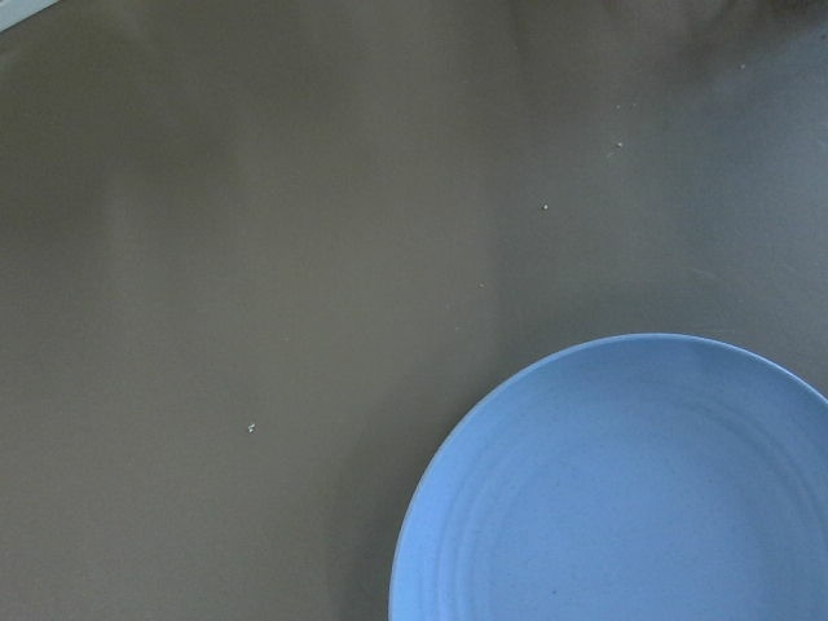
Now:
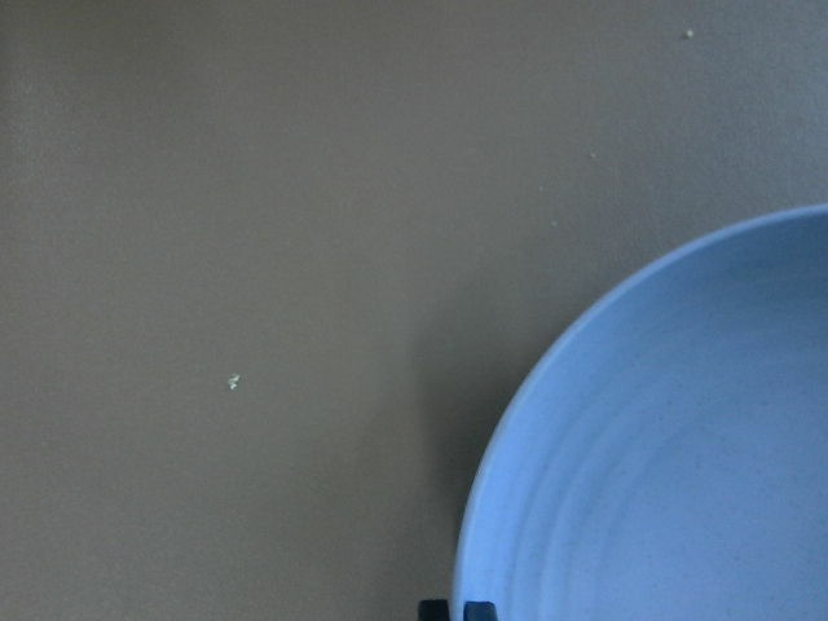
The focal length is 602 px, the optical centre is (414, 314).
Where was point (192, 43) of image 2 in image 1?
[228, 208]
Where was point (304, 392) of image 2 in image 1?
[296, 433]
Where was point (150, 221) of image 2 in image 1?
[200, 323]
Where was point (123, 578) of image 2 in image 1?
[179, 550]
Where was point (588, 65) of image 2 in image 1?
[482, 224]
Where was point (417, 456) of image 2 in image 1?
[367, 474]
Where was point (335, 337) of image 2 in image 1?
[316, 398]
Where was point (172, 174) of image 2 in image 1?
[215, 292]
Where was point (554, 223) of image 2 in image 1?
[458, 326]
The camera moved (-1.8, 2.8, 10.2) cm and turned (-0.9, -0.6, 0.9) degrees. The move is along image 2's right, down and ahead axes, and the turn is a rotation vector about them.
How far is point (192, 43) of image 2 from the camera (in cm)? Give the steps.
In image 1: (228, 208)
Lens distortion: small
Without the rotation = (228, 208) rotated by (0.9, 0.6, -0.9) degrees = (233, 201)
Parallax in y = 201 - 43 = 158 px
Pixels from centre = 201 - 314 = -113 px
Depth = (focal length * move down - pixels from centre * move ahead) / parallax = (602 * 2.8 - (-113) * 10.2) / 158 = (1685.6 - (-1152.6)) / 158 = 2838.2 / 158 = 18.0 cm
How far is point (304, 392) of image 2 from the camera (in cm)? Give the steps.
In image 1: (296, 433)
Lens distortion: small
Without the rotation = (296, 433) rotated by (0.9, 0.6, -0.9) degrees = (305, 425)
Parallax in y = 425 - 392 = 33 px
Pixels from centre = 425 - 314 = 111 px
Depth = (focal length * move down - pixels from centre * move ahead) / parallax = (602 * 2.8 - 111 * 10.2) / 33 = (1685.6 - 1132.2) / 33 = 553.4 / 33 = 16.8 cm
